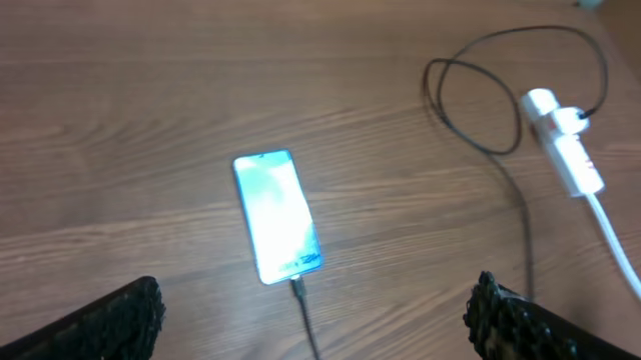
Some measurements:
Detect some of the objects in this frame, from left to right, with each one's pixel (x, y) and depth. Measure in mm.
white smartphone: [282, 234]; 392 mm
black charging cable: [298, 290]; 378 mm
white power strip: [557, 128]; 550 mm

